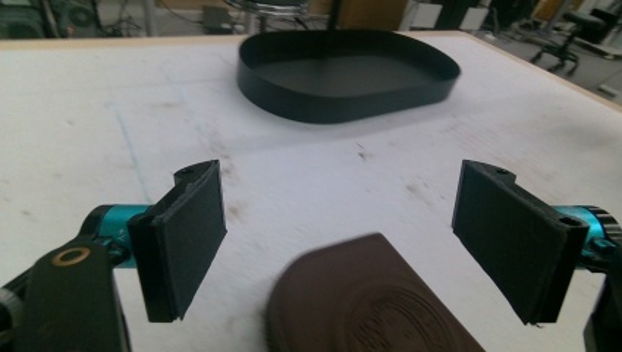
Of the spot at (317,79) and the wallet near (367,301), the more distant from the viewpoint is the spot at (317,79).
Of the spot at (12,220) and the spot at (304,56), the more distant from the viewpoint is the spot at (304,56).
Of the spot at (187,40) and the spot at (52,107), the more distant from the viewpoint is the spot at (187,40).
